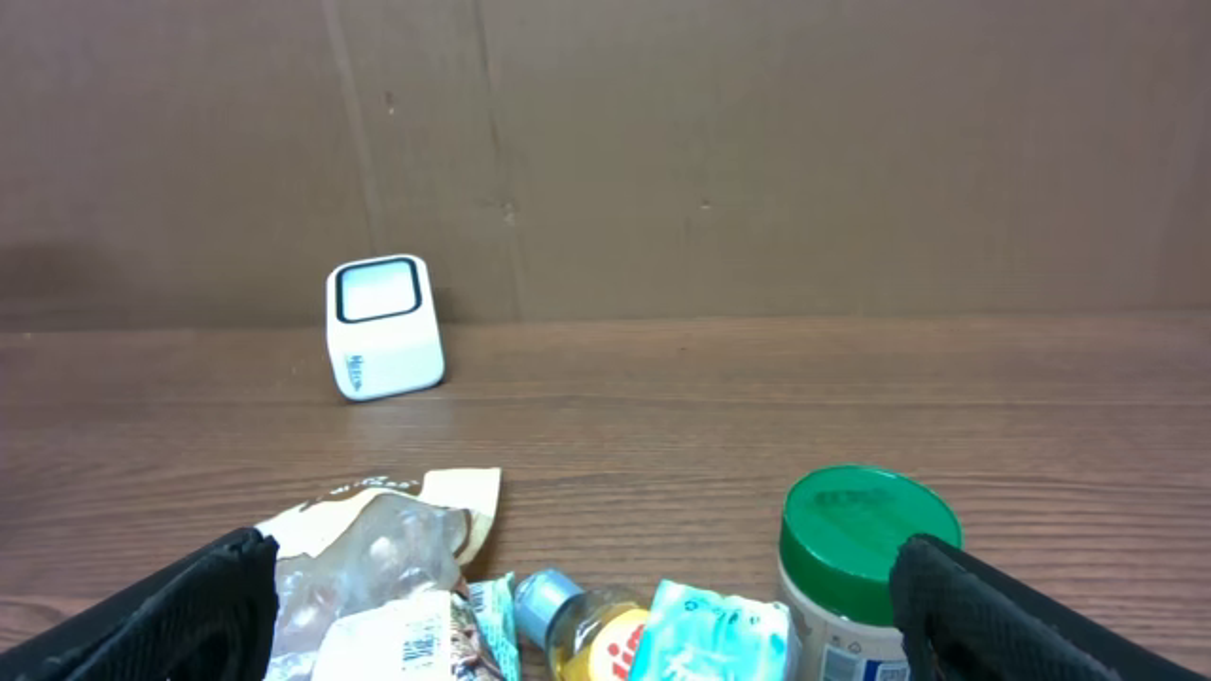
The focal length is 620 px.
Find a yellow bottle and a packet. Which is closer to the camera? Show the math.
Yellow bottle: pixel (581, 623), depth ≈ 26.0 cm
Packet: pixel (716, 636), depth ≈ 21.1 cm
Depths: 21.1 < 26.0
Closer: packet
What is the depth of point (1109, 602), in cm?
29.3
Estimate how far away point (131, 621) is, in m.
0.067
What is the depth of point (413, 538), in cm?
29.5
